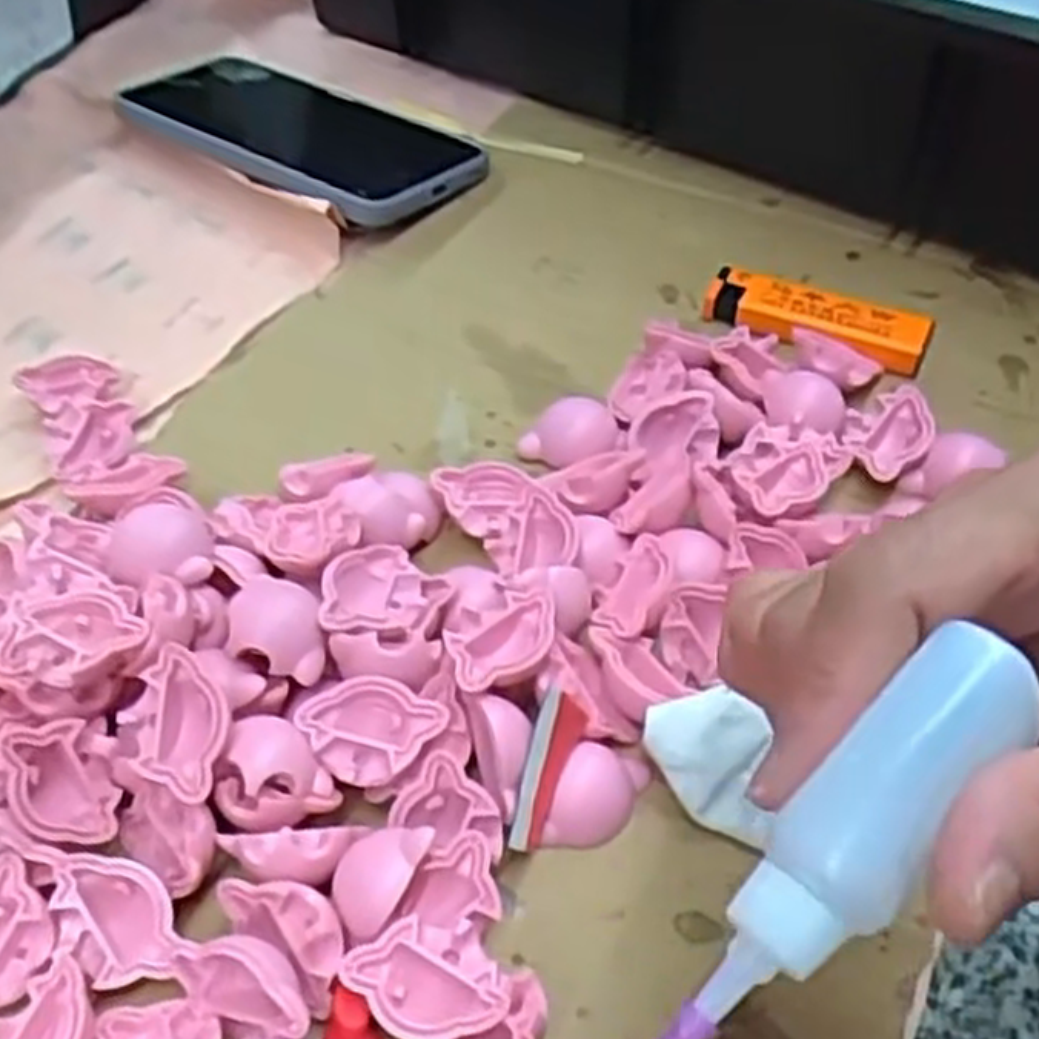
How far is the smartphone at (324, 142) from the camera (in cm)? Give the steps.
Edge pixels: (137, 84), (449, 199)
Real size across the line of sight ≈ 14.0 cm
Size in the image = √((449 - 137)² + (199 - 84)²) = 333 px
Focal length ≈ 1230 px
Distance = focal length · real size / size in the image = 1230 · 14.0 / 333 = 51.7 cm
